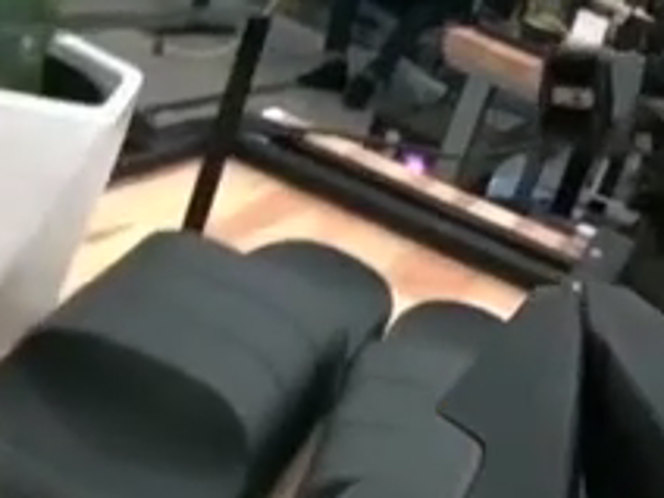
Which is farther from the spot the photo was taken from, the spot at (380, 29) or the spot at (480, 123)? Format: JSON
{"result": "spot at (380, 29)"}
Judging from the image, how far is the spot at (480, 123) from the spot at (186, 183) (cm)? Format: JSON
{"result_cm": 159.5}
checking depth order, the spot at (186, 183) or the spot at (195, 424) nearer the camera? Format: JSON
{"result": "spot at (195, 424)"}
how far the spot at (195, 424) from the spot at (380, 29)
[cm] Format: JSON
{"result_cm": 527.6}
